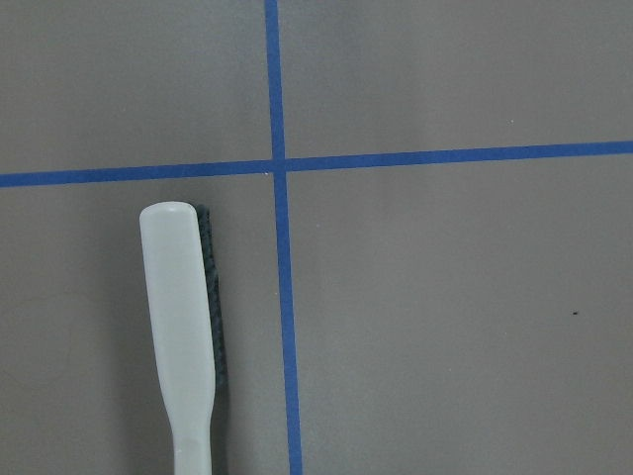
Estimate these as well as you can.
* **the spot at pixel (240, 124) distance from viewpoint:** 358 mm
* **camera range to the spot at pixel (574, 142):** 368 mm
* **3D distance between the spot at pixel (574, 142) and the spot at pixel (604, 153):** 27 mm
* **the spot at pixel (240, 124) to the spot at pixel (239, 429) dist:** 240 mm
* **Distance (the spot at pixel (279, 460), the spot at pixel (222, 104)):** 284 mm
